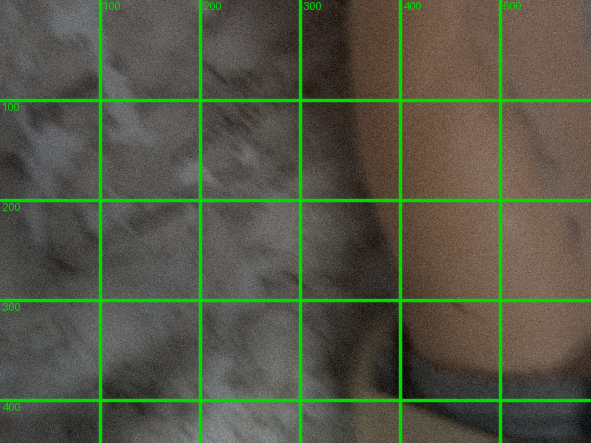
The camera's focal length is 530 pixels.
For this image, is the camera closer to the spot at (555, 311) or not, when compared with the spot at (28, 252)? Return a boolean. false
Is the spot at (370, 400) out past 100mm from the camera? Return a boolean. true
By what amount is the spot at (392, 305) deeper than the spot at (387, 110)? 62mm
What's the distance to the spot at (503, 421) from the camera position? 123mm
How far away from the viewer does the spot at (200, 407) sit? 118mm
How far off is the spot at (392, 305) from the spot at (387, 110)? 75mm
